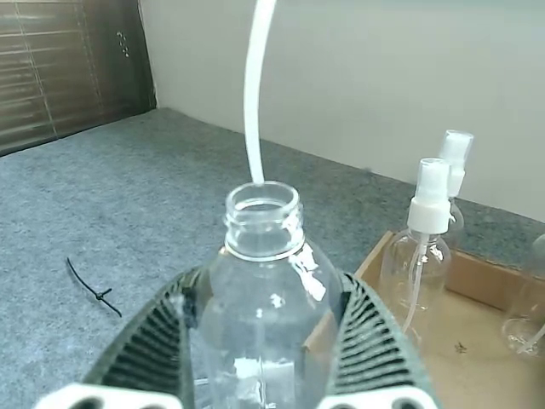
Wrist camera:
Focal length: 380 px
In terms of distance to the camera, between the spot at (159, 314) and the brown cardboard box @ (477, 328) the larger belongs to the brown cardboard box @ (477, 328).
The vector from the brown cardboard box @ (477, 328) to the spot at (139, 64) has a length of 26.6 inches.
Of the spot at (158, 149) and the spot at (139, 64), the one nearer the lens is the spot at (158, 149).
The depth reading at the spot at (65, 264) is 14.7 inches.
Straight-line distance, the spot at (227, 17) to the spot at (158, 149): 8.7 inches.
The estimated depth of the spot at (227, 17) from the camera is 22.1 inches.
